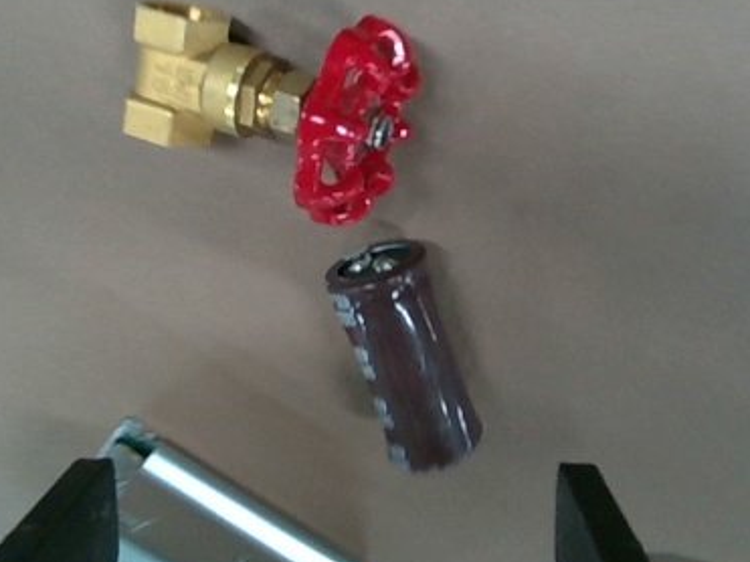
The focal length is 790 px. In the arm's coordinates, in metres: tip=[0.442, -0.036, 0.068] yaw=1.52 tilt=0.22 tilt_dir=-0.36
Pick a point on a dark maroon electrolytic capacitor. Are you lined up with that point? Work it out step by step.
Dark maroon electrolytic capacitor: at (381, 286)
Going straight down, the gripper lands at: (360, 380)
Error right in the picture ≈ 0.007 m
Error up in the picture ≈ 0.027 m
Picture right, in the arm's axes = (cos(yaw), sin(yaw)) = (cos(1.52), sin(1.52)) = (0.051, 0.999)
Picture up, in the arm's axes = (-sin(yaw), cos(yaw)) = (-0.999, 0.051)
Move = error right × picture right + error up × picture up = 0.007 × (0.051, 0.999) + 0.027 × (-0.999, 0.051) = (-0.027, 0.008) m
New position = tip + move = (0.442, -0.036) + (-0.027, 0.008) = (0.415, -0.028) m
Length of the move = √((-0.027)² + 0.008²) = 0.028 m
Lined up (within 0.02 m)? 0.028 ≥ 0.02, so no
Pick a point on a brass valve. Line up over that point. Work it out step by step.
Brass valve: at (205, 83)
Going straight down, the gripper lands at: (360, 380)
Error right in the picture ≈ -0.036 m
Error up in the picture ≈ 0.081 m
Picture right, in the arm's axes = (cos(yaw), sin(yaw)) = (cos(1.52), sin(1.52)) = (0.051, 0.999)
Picture up, in the arm's axes = (-sin(yaw), cos(yaw)) = (-0.999, 0.051)
Move = error right × picture right + error up × picture up = -0.036 × (0.051, 0.999) + 0.081 × (-0.999, 0.051) = (-0.083, -0.032) m
New position = tip + move = (0.442, -0.036) + (-0.083, -0.032) = (0.359, -0.068) m
Length of the move = √((-0.083)² + (-0.032)²) = 0.089 m
Already lined up (within 0.02 m)? 0.089 ≥ 0.02, so no
